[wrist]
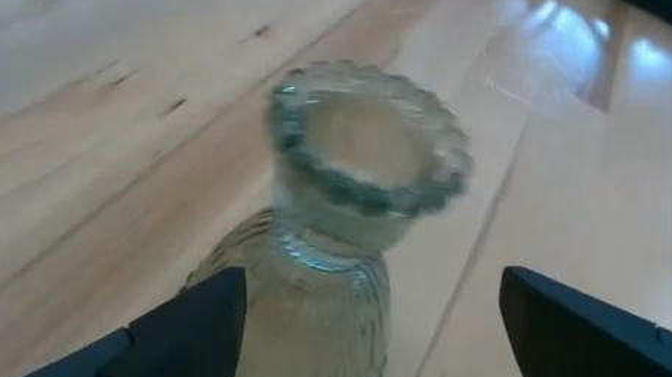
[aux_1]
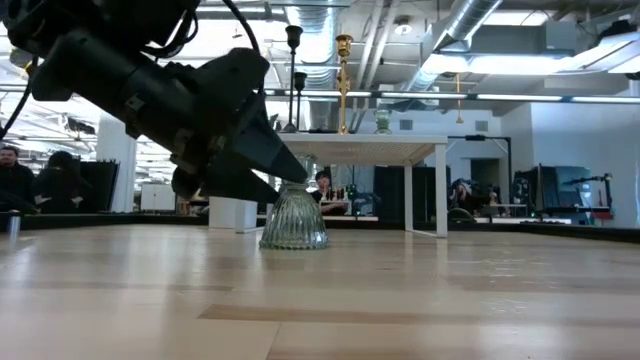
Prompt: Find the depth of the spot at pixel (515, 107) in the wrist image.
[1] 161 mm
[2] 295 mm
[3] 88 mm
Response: 2

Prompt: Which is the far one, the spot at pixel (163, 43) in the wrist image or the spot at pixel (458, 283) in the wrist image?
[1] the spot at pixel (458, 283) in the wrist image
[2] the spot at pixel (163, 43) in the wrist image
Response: 2

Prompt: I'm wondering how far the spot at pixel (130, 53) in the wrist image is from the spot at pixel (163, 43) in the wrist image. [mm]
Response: 18 mm

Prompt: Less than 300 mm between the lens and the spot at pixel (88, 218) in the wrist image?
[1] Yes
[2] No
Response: 1

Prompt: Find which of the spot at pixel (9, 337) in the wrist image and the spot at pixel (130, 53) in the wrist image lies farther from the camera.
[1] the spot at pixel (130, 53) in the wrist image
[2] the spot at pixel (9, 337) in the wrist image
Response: 1

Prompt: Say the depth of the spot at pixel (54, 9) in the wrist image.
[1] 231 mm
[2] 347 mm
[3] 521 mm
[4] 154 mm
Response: 1

